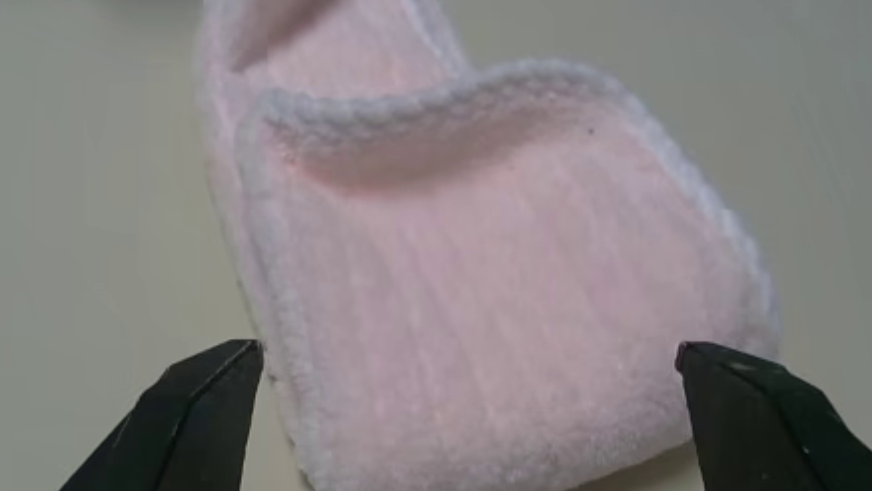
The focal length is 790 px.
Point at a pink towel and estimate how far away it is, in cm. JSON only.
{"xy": [481, 256], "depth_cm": 21.3}
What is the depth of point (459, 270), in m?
0.211
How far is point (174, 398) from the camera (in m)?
0.098
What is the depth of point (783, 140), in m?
0.362
